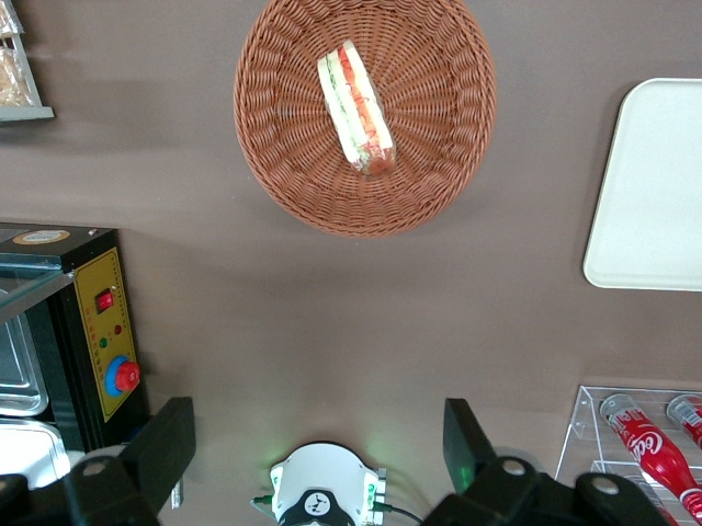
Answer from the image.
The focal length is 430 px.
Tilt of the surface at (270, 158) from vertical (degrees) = 33
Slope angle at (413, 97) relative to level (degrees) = 1
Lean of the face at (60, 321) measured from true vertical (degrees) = 60
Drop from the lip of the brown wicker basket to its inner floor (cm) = 4.6
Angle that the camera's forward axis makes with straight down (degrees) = 21
